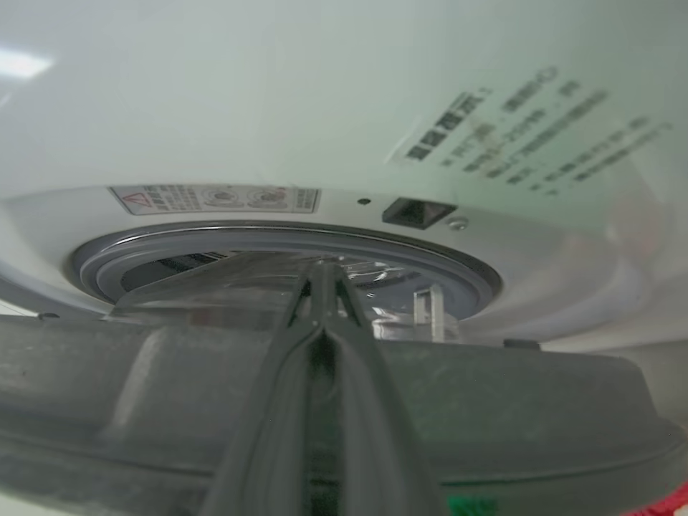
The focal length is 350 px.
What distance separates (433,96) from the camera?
0.07 m

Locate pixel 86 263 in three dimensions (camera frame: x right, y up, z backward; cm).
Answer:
(-15.4, -0.3, -19.9)

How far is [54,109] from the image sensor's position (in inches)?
2.93

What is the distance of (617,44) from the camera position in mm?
65

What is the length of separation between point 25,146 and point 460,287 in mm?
208

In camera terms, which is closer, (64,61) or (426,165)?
(64,61)

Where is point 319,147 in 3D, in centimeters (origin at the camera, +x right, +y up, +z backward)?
(-0.6, 2.8, -8.8)

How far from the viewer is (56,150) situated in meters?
0.09

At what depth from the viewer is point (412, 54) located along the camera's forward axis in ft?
0.21

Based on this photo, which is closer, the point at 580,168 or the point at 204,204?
the point at 580,168

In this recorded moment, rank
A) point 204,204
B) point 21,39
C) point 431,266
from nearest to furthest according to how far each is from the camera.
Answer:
point 21,39 < point 204,204 < point 431,266

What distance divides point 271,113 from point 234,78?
1.1cm

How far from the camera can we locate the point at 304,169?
0.314 feet

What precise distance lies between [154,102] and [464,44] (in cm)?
6.4

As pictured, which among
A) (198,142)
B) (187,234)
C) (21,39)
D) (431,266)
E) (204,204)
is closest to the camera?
(21,39)

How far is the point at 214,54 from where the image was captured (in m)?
0.06

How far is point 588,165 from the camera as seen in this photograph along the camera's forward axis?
0.310 ft

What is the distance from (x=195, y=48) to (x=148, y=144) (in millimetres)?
34

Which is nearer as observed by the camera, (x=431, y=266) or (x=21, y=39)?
(x=21, y=39)

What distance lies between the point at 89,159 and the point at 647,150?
14.5 cm

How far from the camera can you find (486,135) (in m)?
0.09

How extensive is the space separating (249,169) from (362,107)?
0.04 metres

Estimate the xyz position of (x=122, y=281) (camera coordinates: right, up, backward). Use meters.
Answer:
(-0.150, -0.016, -0.228)
